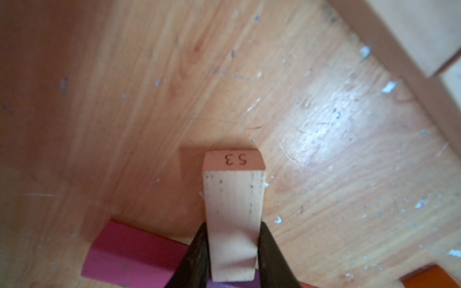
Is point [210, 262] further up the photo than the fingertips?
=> No
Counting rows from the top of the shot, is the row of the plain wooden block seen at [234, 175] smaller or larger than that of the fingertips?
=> Smaller
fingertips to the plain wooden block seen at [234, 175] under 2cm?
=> No
